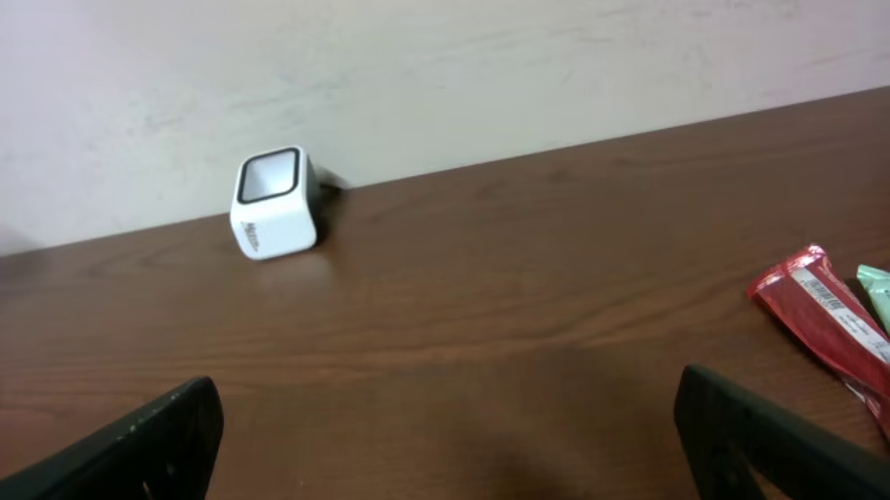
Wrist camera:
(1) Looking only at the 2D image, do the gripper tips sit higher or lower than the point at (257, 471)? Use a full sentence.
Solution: In the 2D image, the gripper tips appear higher than the point at (257, 471).
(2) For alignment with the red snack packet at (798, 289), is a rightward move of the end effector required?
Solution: Yes.
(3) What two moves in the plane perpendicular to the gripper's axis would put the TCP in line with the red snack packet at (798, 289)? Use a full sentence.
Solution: The in-plane displacement from the gripper axis to the red snack packet at (798, 289) amounts to 21.5 cm right and 6.4 cm down.
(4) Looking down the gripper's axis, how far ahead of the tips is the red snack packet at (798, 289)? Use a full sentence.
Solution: In the pointing direction, the distance still to close between the jaws and the red snack packet at (798, 289) is 16.5 cm.
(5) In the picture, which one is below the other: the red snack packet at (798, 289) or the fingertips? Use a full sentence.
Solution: In the picture, the fingertips are below the red snack packet at (798, 289).
